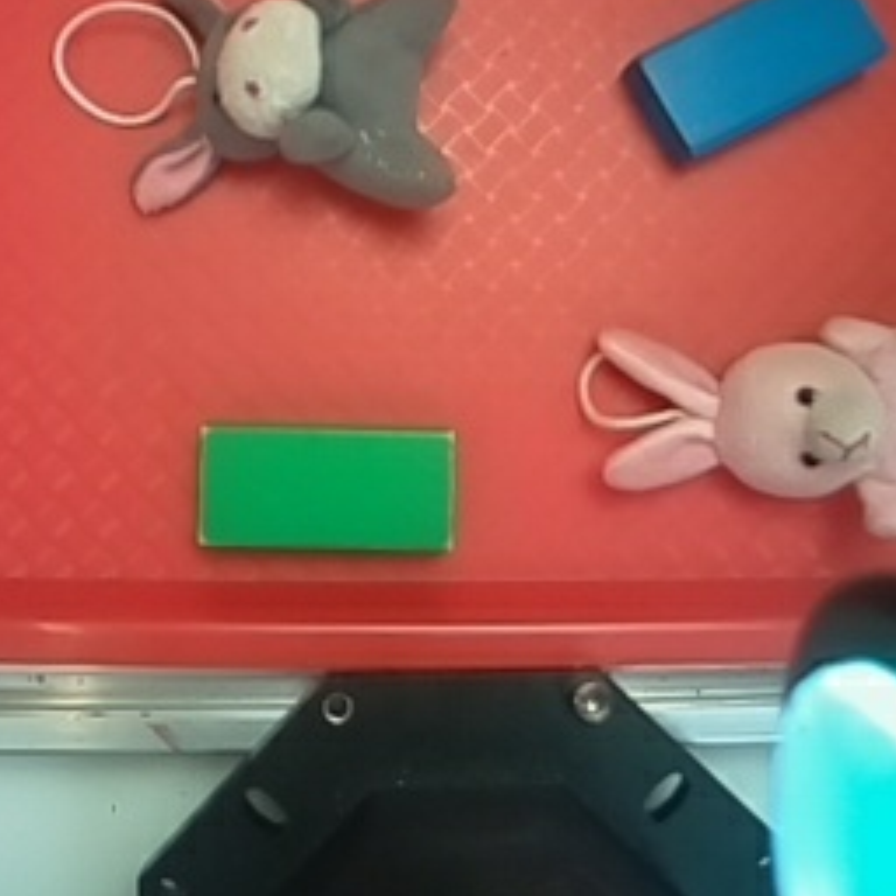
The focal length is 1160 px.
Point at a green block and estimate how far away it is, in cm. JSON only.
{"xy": [323, 484], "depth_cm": 27.7}
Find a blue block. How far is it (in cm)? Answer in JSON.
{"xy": [757, 61], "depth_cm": 28.7}
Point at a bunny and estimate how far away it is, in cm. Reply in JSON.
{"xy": [838, 411], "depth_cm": 26.1}
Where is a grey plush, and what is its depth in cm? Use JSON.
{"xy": [316, 82], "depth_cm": 27.1}
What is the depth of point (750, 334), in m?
0.29
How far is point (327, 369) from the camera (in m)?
0.29
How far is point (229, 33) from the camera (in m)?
0.27
